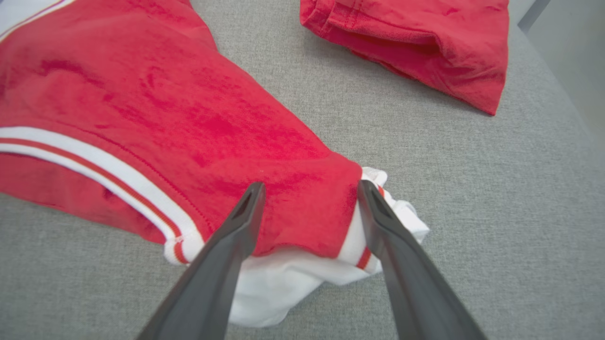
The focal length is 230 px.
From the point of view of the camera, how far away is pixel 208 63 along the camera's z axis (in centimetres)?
14.3

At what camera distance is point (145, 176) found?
0.12 meters

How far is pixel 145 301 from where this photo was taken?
124 millimetres

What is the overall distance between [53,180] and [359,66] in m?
0.21

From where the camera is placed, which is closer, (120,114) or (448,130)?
(120,114)

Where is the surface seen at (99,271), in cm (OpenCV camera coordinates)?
(-11.5, 5.8, 12.7)

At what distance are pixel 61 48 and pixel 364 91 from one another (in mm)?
204

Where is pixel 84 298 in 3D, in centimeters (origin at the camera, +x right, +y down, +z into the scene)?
(-12.1, 7.2, 12.4)

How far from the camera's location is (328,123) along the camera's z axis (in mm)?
163

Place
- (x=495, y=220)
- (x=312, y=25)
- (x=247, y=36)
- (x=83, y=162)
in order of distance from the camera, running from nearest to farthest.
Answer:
(x=83, y=162) < (x=495, y=220) < (x=312, y=25) < (x=247, y=36)

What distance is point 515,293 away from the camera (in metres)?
0.13

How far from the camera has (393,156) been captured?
15.5cm

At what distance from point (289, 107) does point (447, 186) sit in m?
0.12

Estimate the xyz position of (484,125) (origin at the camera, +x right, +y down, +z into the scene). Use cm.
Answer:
(13.5, -3.3, 17.0)

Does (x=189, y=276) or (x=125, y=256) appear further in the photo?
(x=125, y=256)

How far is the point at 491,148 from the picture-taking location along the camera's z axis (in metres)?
0.16

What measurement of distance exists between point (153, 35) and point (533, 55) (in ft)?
1.09

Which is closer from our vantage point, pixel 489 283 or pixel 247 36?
pixel 489 283

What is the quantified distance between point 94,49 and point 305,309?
0.655ft

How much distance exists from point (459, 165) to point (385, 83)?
8.0 centimetres

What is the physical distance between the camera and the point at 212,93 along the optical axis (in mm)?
139

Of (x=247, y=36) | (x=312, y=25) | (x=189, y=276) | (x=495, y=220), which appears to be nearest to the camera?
(x=189, y=276)

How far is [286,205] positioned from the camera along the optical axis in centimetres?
10.9
